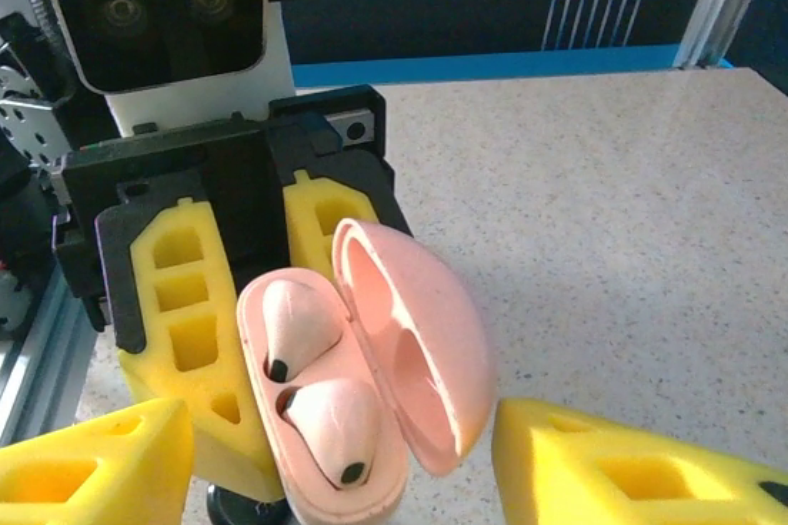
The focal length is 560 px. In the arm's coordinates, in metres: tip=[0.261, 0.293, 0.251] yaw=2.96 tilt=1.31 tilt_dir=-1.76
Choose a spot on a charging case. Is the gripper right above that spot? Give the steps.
Charging case: pixel (414, 341)
Spot straight below the gripper: (341, 425)
Error right in the picture ≈ 0.012 m
Error up in the picture ≈ 0.010 m
Picture right, in the arm's axes = (cos(yaw), sin(yaw)) = (cos(2.96), sin(2.96)) = (-0.984, 0.181)
Picture up, in the arm's axes = (-sin(yaw), cos(yaw)) = (-0.181, -0.984)
Move = error right · picture right + error up · picture up = 0.012 · (-0.984, 0.181) + 0.010 · (-0.181, -0.984) = (-0.014, -0.008) m
Target = tip + move = (0.261, 0.293) + (-0.014, -0.008) = (0.247, 0.285) m
Length of the move = √((-0.014)² + (-0.008)²) = 0.016 m
Lined up (within 0.02 m)? 0.016 < 0.02, so yes
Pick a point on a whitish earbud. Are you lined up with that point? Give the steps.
Whitish earbud: pixel (300, 315)
Spot straight below the gripper: (341, 425)
Error right in the picture ≈ -0.007 m
Error up in the picture ≈ 0.017 m
Picture right, in the arm's axes = (cos(yaw), sin(yaw)) = (cos(2.96), sin(2.96)) = (-0.984, 0.181)
Picture up, in the arm's axes = (-sin(yaw), cos(yaw)) = (-0.181, -0.984)
Move = error right · picture right + error up · picture up = -0.007 · (-0.984, 0.181) + 0.017 · (-0.181, -0.984) = (0.004, -0.018) m
Target = tip + move = (0.261, 0.293) + (0.004, -0.018) = (0.265, 0.275) m
Length of the move = √(0.004² + (-0.018)²) = 0.018 m
Lined up (within 0.02 m)? 0.018 < 0.02, so yes
